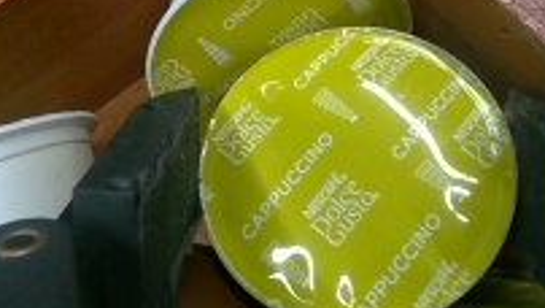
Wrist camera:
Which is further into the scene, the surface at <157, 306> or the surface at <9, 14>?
That's the surface at <9, 14>.
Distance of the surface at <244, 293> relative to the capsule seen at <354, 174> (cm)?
2.5 centimetres
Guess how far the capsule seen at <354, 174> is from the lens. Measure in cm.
I'd say 9.0 centimetres.
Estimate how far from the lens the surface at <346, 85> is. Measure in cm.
Around 8.6 centimetres.
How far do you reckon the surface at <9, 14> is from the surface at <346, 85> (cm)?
Approximately 6.4 centimetres.
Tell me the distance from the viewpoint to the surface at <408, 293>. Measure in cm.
It's 9.2 centimetres away.
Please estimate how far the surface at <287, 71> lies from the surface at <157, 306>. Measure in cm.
roughly 4.1 centimetres
